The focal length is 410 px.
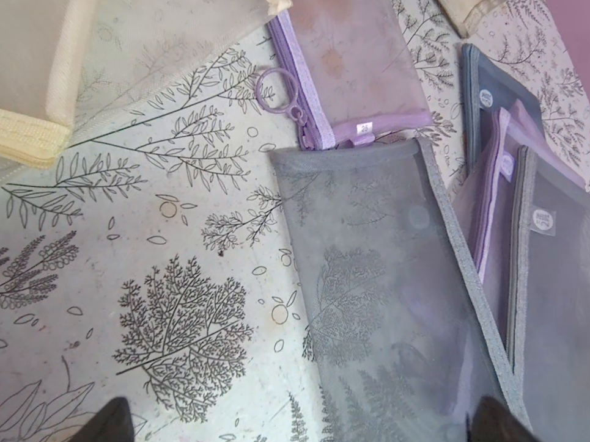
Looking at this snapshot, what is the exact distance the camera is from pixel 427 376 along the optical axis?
24.7 cm

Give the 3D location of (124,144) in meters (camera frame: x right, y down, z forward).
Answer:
(-0.076, -0.032, 0.183)

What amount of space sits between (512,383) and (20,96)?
290 millimetres

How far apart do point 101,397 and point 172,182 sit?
8.5 cm

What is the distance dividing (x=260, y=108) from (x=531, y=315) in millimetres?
247

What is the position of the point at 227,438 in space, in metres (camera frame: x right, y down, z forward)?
(-0.028, 0.085, 0.183)

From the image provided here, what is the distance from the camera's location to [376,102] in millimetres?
271

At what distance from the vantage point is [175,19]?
0.681 feet

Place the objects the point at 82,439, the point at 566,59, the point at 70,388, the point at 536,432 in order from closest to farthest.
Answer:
the point at 82,439 < the point at 70,388 < the point at 536,432 < the point at 566,59

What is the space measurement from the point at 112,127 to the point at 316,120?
4.29 inches

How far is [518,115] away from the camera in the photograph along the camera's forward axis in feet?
1.129

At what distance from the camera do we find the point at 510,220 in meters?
0.295

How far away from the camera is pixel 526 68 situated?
405mm

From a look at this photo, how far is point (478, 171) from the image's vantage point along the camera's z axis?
0.305 meters

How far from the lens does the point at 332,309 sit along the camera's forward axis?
22.2 centimetres

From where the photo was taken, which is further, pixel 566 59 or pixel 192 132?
pixel 566 59

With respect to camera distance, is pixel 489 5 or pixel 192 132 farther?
pixel 489 5
